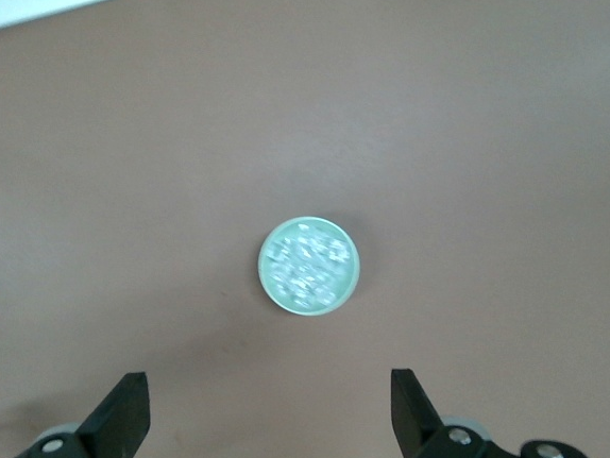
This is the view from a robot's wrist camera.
how far away is the bowl @ <308, 266> from the camera in this shot
Answer:
57.9cm
How far apart are the bowl @ <308, 266> and the spot at pixel <123, 153> in real space, point to point?
Answer:
31.0cm
If I'm looking through this camera, how far away is the spot at pixel <484, 263>?
Answer:
62.7cm
